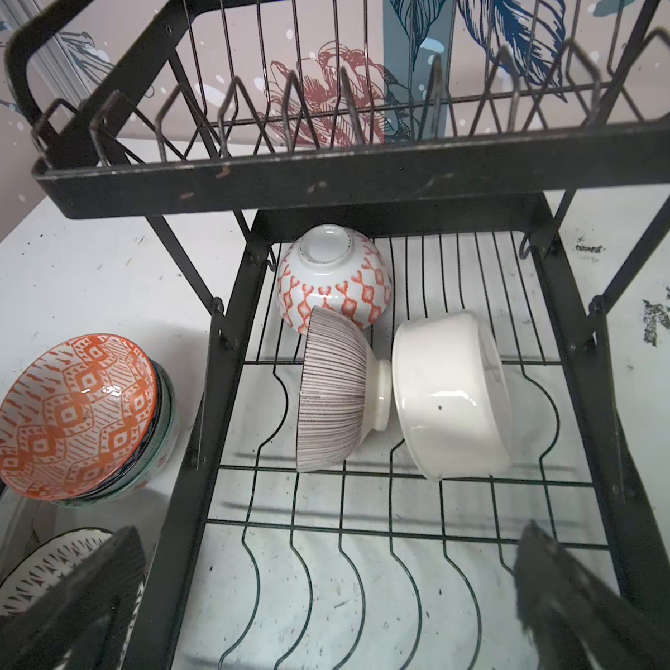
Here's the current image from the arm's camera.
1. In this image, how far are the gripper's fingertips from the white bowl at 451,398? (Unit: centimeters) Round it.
Approximately 15 centimeters.
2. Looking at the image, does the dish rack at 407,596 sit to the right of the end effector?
yes
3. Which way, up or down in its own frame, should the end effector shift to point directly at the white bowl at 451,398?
It's down.
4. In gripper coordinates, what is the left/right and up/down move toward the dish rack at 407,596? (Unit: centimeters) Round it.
Move the gripper 5 centimeters right and 18 centimeters down.
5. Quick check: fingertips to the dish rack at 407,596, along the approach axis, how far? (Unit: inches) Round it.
Close to 4 inches.
